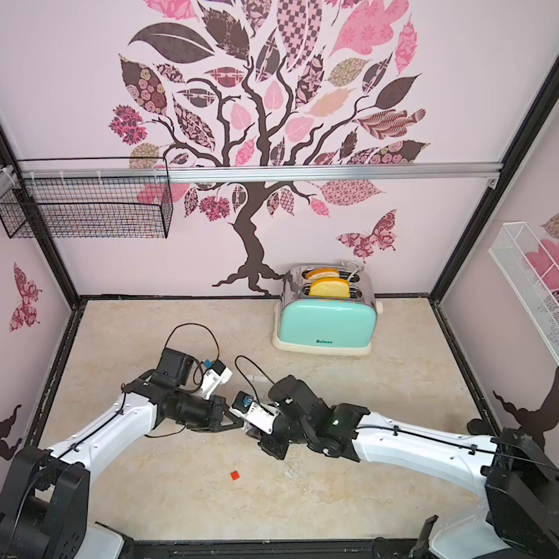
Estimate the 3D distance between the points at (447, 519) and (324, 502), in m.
0.264
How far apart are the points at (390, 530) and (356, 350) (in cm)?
46.2
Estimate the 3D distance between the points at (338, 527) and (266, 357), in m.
0.465
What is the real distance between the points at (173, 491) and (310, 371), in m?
0.472
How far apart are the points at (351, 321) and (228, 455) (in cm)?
46.1
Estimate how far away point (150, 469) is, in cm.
88.7
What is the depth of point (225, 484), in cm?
86.8
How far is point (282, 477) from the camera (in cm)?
87.1
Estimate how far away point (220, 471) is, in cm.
88.1
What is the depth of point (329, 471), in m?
0.882
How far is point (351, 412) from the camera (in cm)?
61.1
